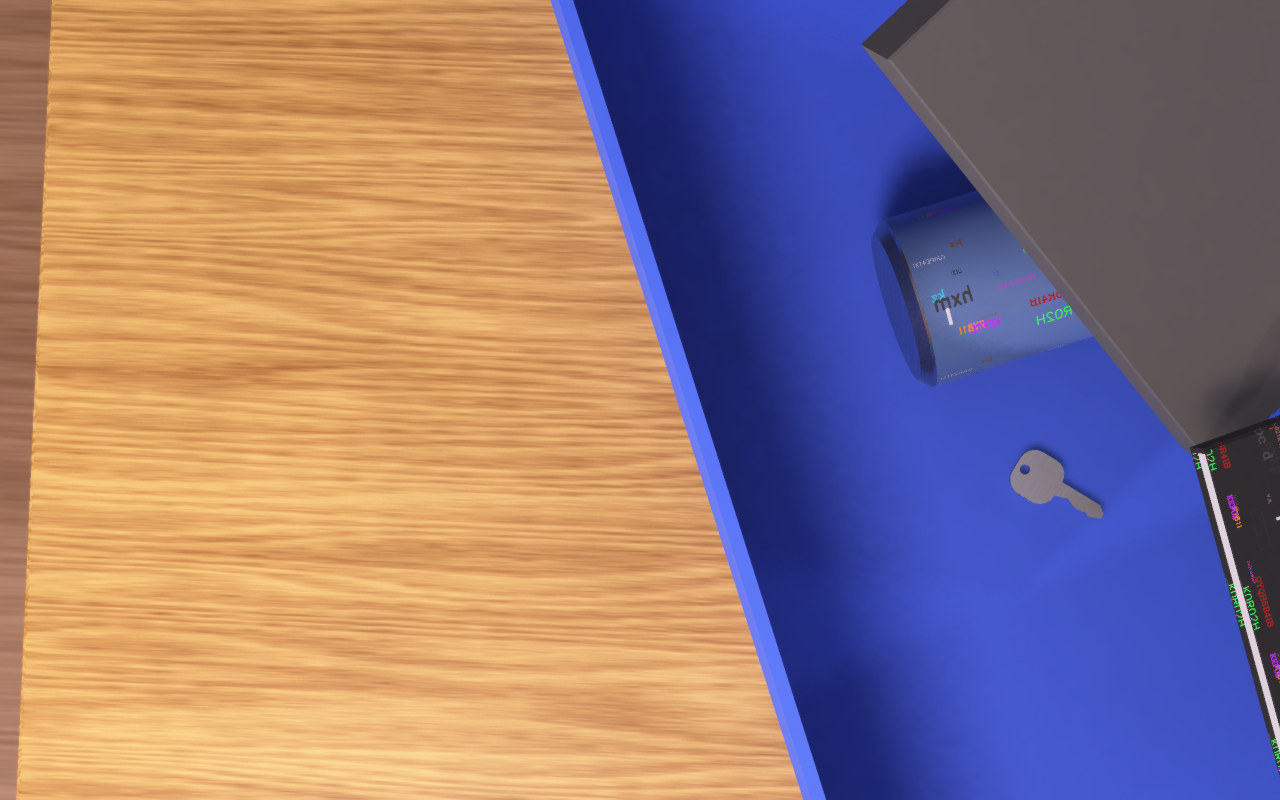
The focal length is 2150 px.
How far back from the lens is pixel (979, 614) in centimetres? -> 84.8 centimetres
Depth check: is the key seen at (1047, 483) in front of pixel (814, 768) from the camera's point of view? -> no
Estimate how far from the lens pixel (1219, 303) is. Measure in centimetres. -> 76.9 centimetres
